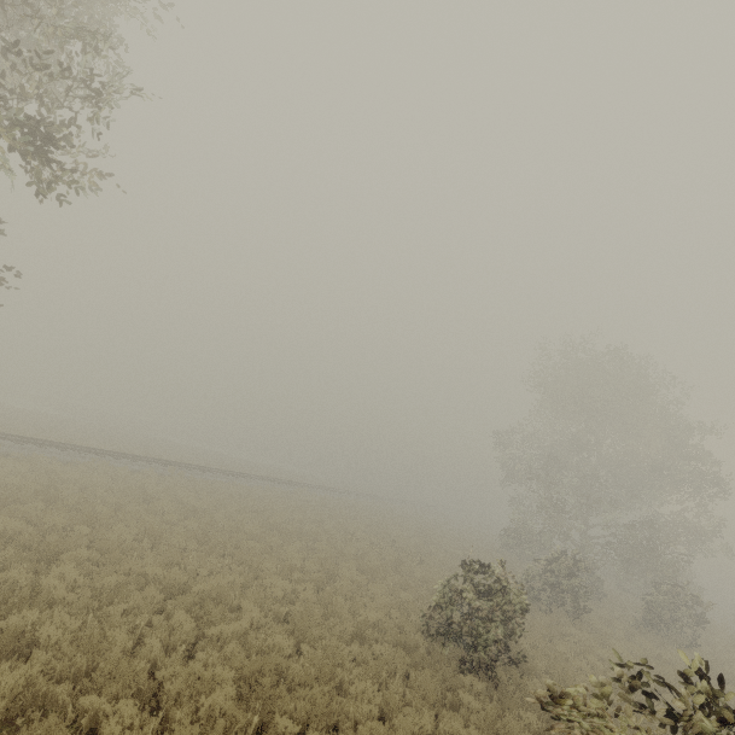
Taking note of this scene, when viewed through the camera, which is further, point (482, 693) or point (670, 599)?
point (670, 599)

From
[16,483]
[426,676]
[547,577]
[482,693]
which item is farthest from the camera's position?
[547,577]

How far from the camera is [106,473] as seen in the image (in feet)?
72.3

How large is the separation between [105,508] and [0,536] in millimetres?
4019

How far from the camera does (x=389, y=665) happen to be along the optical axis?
9425mm

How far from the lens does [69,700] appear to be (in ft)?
19.3

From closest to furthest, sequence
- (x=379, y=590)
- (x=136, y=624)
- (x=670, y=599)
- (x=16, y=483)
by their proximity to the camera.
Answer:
(x=136, y=624) < (x=379, y=590) < (x=16, y=483) < (x=670, y=599)

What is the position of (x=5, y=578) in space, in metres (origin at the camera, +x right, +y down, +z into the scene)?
(-8.10, 4.73, 8.51)

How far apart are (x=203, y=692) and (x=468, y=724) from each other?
18.6ft

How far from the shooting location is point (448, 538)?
3379 centimetres

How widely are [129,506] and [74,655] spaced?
10325 mm

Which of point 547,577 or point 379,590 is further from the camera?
point 547,577

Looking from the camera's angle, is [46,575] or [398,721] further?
[46,575]

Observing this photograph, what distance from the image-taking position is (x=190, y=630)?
329 inches

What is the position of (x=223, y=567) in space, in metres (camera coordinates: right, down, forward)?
(-4.91, 6.85, 13.12)

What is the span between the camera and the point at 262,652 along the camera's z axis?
8.69m

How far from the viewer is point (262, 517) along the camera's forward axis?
71.4 feet

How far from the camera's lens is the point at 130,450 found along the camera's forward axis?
1247 inches

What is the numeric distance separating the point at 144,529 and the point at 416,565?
13.5 m

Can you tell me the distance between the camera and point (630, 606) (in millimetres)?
25101

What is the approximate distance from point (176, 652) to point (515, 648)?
1018cm

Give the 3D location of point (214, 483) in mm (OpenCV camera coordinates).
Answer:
(-10757, 8143, 26874)
